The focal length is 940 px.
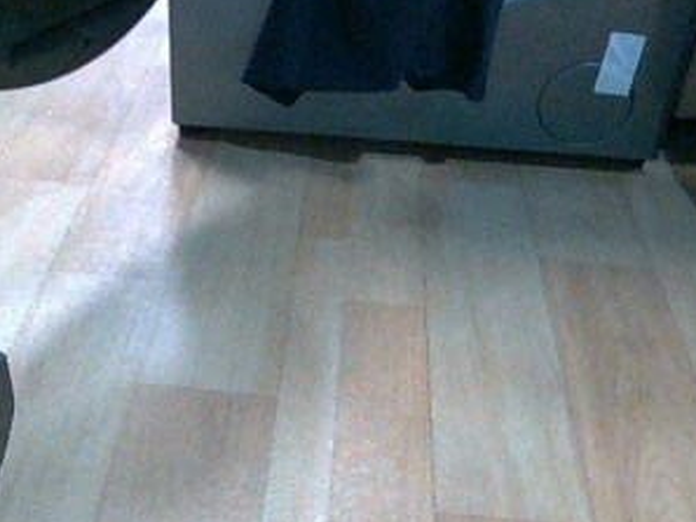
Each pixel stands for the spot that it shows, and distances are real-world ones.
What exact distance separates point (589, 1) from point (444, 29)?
17.5 cm

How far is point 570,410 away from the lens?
2.884ft

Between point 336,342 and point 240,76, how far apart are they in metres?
0.365

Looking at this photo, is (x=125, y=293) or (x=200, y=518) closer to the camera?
(x=200, y=518)

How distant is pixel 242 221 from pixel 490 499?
44.0 centimetres

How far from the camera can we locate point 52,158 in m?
1.124

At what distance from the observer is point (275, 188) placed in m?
1.131

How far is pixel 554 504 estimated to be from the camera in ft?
2.572

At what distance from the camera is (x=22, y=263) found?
95.6 cm

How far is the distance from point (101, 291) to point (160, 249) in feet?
0.297

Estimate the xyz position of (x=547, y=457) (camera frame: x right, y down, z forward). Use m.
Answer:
(0.171, 0.169, 0.828)

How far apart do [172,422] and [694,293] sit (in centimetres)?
60.0

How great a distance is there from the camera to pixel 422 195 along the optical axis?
1.158 meters

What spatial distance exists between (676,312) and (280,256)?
1.410 feet

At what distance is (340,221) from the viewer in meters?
1.088

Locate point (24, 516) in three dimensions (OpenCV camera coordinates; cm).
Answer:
(-24.9, 19.6, 71.4)

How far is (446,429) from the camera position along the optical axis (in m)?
0.840

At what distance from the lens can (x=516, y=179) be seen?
1222mm

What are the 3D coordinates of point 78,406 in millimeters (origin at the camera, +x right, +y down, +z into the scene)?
(-236, 126, 811)

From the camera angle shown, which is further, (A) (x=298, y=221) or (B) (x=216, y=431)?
(A) (x=298, y=221)

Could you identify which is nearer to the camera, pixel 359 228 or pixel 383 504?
pixel 383 504
